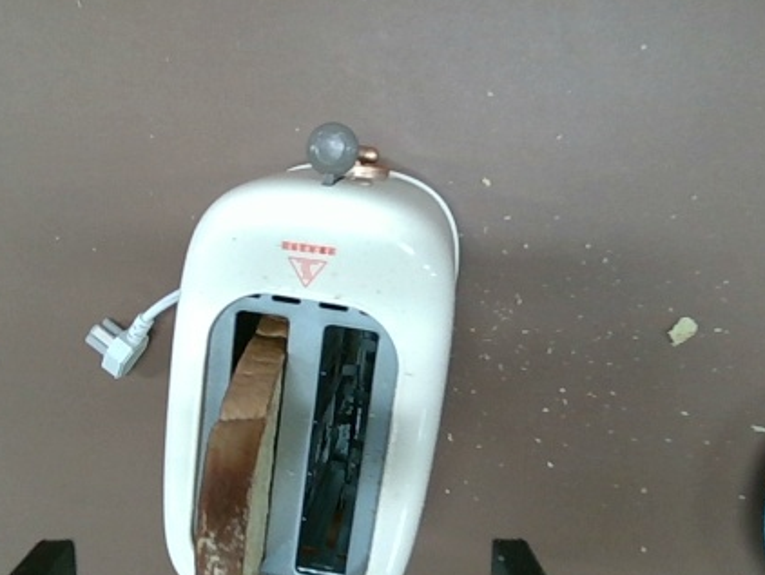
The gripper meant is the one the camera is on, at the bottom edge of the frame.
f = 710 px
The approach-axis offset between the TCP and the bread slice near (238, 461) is 10 cm.
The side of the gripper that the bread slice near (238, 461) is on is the left.
